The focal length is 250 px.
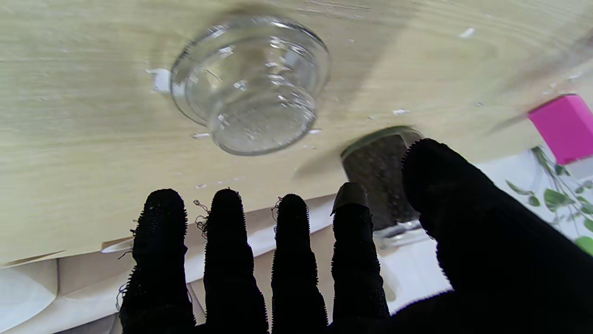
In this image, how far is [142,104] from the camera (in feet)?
0.557

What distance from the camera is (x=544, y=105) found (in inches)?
16.59

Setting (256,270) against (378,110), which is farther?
(256,270)

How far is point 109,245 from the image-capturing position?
0.502m

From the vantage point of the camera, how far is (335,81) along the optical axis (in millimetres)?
201

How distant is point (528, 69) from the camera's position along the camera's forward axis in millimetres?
278

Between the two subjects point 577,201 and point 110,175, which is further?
point 577,201

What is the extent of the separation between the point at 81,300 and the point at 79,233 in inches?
9.03

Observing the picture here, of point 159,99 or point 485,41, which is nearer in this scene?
point 159,99

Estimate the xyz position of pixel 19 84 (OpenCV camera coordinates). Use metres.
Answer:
(-0.144, -0.043, 0.131)

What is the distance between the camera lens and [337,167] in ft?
1.403

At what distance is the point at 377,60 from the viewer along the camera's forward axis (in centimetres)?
19.2

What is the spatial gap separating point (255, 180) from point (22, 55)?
10.88 inches

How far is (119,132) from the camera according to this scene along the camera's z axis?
19.0 centimetres

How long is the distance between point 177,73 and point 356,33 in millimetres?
115

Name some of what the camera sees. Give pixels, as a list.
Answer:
- coffee jar [249, 83]

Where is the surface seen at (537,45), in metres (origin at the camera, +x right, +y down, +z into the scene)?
(0.232, -0.115, 0.234)

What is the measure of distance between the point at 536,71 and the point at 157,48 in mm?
390
